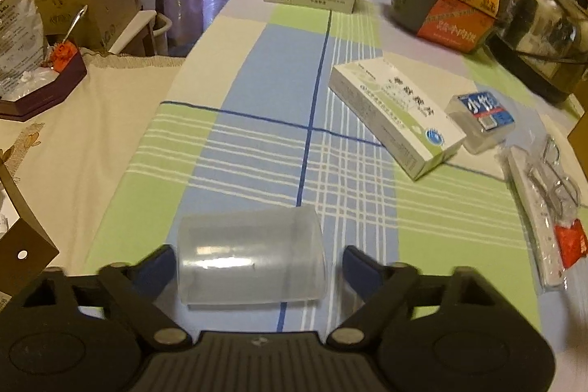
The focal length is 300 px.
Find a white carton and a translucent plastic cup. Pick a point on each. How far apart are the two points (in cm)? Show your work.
White carton: at (418, 133), depth: about 21.5 cm
Translucent plastic cup: at (264, 256), depth: about 13.5 cm
Gap in the image plane: about 14.1 cm
Depth gap = 21.5 - 13.5 = 8.0 cm
Total distance = sqrt(gap in the image plane^2 + depth gap^2) = sqrt(14.1^2 + 8.0^2) = 16.2 cm
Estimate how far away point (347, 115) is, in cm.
25.4
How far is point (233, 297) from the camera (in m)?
0.133
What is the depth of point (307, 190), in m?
0.205
